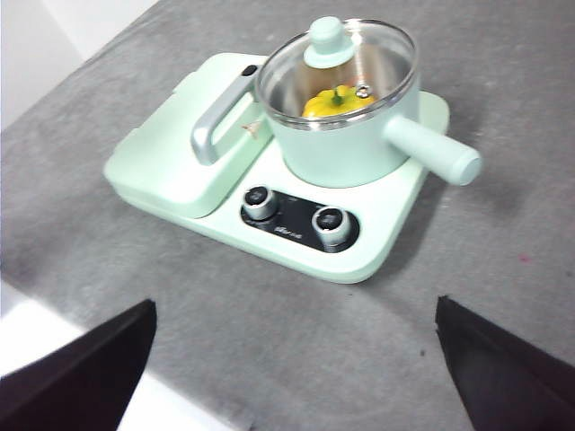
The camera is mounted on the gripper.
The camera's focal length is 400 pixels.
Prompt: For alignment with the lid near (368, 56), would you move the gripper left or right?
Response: To center on the lid near (368, 56), the arm must translate right.

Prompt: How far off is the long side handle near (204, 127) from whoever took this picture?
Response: The distance from the camera to the long side handle near (204, 127) comes out to 42.2 cm.

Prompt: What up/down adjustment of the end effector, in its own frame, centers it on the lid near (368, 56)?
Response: The up/down move of the end effector in its own frame that lines it up with the lid near (368, 56) is 7.3 cm up.

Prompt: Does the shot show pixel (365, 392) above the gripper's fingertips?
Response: No.

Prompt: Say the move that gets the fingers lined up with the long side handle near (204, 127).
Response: To face the long side handle near (204, 127) head-on, the hand should translate 9.4 cm left and 0.3 cm up.

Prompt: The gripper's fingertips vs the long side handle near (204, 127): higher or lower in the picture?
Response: In the picture, the gripper's fingertips appear lower than the long side handle near (204, 127).

